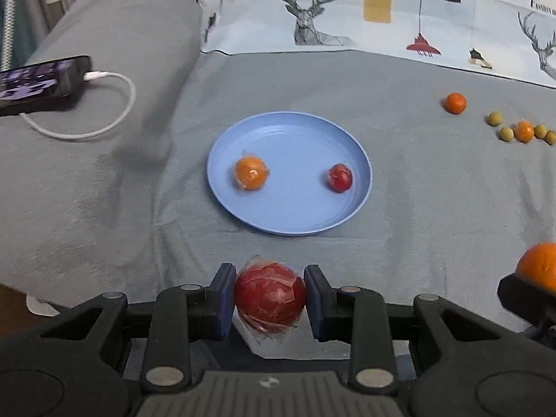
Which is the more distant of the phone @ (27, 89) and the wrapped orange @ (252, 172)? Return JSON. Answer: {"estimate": "wrapped orange"}
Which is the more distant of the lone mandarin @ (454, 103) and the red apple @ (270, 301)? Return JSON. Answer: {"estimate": "lone mandarin"}
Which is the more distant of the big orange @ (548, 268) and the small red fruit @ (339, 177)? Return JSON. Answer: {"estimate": "small red fruit"}
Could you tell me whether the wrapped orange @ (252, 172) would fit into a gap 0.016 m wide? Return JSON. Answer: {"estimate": false}
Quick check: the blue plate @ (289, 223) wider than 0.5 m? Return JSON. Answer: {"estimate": false}
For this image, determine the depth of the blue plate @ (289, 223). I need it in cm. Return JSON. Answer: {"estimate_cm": 39.8}
